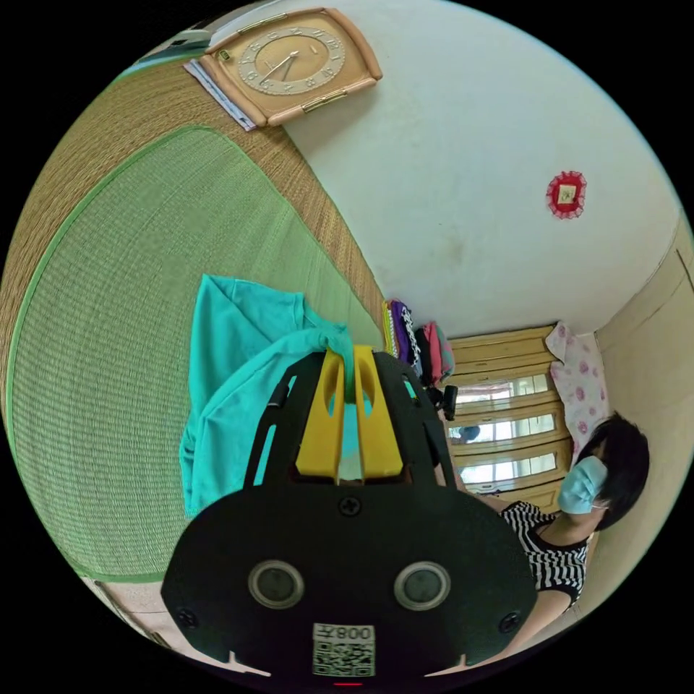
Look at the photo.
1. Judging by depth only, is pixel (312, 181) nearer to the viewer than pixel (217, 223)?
No
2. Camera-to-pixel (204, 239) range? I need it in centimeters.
24.8 centimetres
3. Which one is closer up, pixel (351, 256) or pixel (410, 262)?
Pixel (351, 256)
